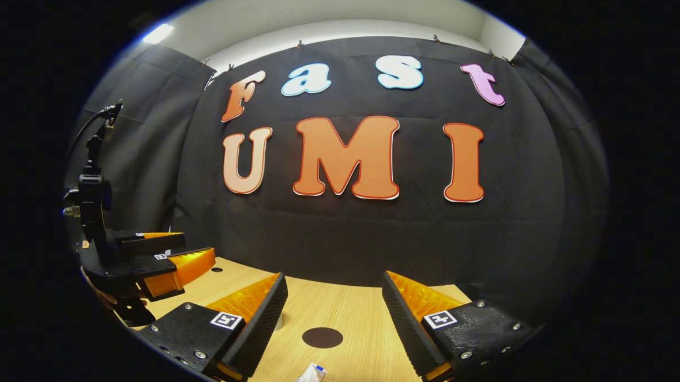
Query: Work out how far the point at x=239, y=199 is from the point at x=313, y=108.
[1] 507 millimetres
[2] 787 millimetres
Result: [1]
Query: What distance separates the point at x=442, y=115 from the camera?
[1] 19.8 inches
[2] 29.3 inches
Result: [1]
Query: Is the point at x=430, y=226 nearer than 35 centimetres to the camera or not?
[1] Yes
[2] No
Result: [2]
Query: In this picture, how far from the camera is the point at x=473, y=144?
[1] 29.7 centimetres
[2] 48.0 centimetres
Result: [2]
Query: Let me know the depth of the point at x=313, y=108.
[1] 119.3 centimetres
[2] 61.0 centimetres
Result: [2]
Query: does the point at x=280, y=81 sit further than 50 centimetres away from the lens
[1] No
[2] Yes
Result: [2]
